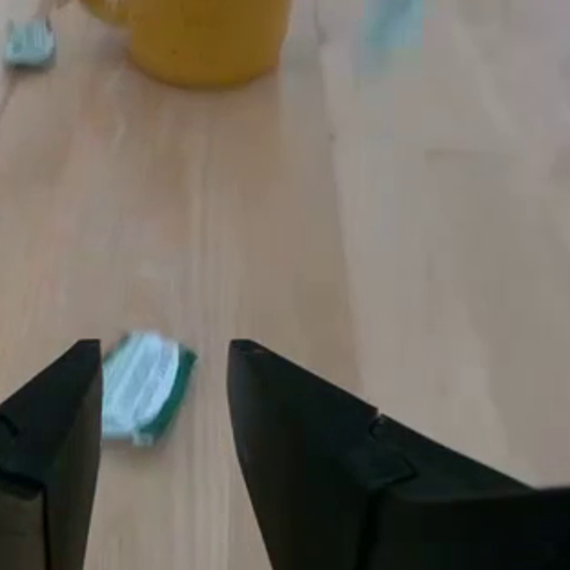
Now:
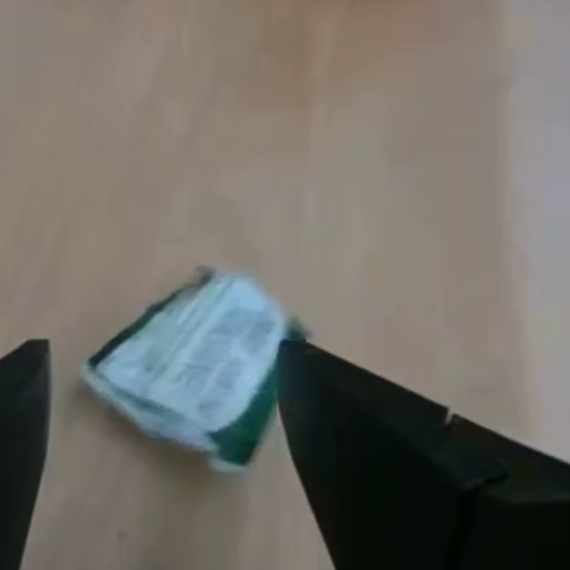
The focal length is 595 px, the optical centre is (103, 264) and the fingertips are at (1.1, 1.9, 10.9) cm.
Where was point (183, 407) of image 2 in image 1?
[121, 416]
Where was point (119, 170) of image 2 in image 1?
[67, 286]
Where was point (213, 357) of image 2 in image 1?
[139, 383]
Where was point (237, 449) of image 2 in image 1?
[152, 434]
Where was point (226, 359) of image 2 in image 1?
[146, 383]
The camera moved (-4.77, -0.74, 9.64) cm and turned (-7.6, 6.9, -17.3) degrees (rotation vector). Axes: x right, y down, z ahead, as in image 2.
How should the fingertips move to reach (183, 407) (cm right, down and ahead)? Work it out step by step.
Match in image 1: (121, 416)
Lens distortion: small
Without the rotation = (121, 416) rotated by (7.6, -6.9, 17.3) degrees = (17, 324)
Shift in x = 17 - 183 = -166 px
Pixels from centre = 17 - 103 = -86 px
Depth = (focal length × move right - pixels from centre × move ahead) / shift = (595 × (-4.77) - (-86) × 9.64) / (-166) = (-2838.15 - (-829.04)) / (-166) = -2009.11 / (-166) = 12.1 cm
Right of the camera = (x - centre x) × depth / focal length = (183 - 103) × 12.1 / 595 = 1.6 cm
Down from the camera = (y - centre y) × depth / focal length = (407 - 264) × 12.1 / 595 = 2.9 cm
From the fingertips = (right, down, depth) - fingertips = (1.6, 2.9, 12.1) - (1.1, 1.9, 10.9) = (0.5, 1.0, 1.2) cm
Would closing now pinch that exact spot? maybe
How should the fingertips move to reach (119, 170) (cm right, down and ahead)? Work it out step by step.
Match in image 1: (67, 286)
Lens distortion: small
Without the rotation = (67, 286) rotated by (7.6, -6.9, 17.3) degrees = (2, 185)
Shift in x = 2 - 119 = -117 px
Pixels from centre = 2 - 103 = -101 px
Depth = (focal length × move right - pixels from centre × move ahead) / shift = (595 × (-4.77) - (-101) × 9.64) / (-117) = (-2838.15 - (-973.64)) / (-117) = -1864.51 / (-117) = 15.9 cm
Right of the camera = (x - centre x) × depth / focal length = (119 - 103) × 15.9 / 595 = 0.4 cm
Down from the camera = (y - centre y) × depth / focal length = (170 - 264) × 15.9 / 595 = -2.5 cm
From the fingertips = (right, down, depth) - fingertips = (0.4, -2.5, 15.9) - (1.1, 1.9, 10.9) = (-0.7, -4.4, 5.0) cm
Would closing now pinch that exact spot? no
